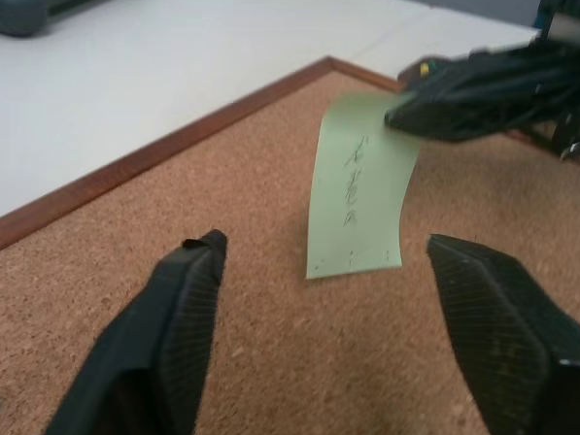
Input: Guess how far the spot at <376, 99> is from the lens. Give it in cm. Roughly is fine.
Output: About 15 cm.
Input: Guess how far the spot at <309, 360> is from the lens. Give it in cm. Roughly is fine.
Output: About 14 cm.
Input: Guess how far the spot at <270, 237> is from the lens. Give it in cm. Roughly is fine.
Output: About 18 cm.
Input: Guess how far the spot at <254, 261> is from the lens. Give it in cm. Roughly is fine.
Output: About 17 cm.
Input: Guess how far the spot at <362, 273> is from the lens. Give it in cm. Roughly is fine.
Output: About 17 cm.
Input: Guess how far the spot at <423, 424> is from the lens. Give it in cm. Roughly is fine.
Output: About 12 cm.
